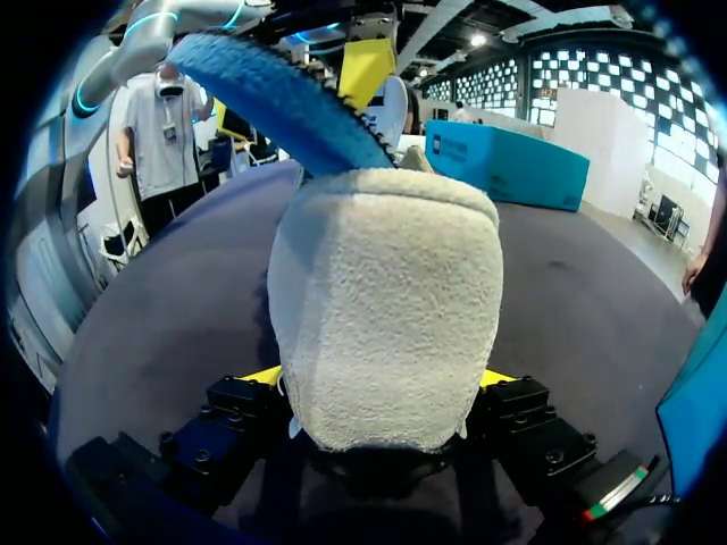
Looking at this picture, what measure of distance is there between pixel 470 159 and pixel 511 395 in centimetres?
44.5

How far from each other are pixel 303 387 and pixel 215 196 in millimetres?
615

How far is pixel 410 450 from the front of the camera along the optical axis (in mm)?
64

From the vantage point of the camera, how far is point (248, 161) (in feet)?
10.518

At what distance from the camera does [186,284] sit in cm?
19.9

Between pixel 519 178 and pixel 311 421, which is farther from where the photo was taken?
pixel 519 178

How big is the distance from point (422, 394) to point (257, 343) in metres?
0.131

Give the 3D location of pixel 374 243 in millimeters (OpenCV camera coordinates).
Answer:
(-1, -8, 55)

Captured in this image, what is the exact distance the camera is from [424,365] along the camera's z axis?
0.061 metres

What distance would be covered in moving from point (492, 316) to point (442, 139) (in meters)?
0.579

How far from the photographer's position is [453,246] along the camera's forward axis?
56 mm

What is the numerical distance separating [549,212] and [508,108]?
714.3 cm

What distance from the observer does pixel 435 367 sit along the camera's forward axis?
0.061 meters

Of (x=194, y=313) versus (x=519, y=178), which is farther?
(x=519, y=178)

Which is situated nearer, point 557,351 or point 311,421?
point 311,421

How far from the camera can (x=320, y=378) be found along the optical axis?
6.1 centimetres

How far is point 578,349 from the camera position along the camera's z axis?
5.30 inches

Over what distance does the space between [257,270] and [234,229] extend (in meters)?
0.136

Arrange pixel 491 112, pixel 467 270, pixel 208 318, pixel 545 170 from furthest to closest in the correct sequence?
pixel 491 112 → pixel 545 170 → pixel 208 318 → pixel 467 270

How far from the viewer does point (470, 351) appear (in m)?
0.062

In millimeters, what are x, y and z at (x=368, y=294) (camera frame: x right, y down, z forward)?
(-3, 4, 57)

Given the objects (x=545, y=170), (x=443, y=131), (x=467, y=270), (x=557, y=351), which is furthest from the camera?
(x=443, y=131)

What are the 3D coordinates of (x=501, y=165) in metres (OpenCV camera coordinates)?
(0.212, -0.198, 0.343)
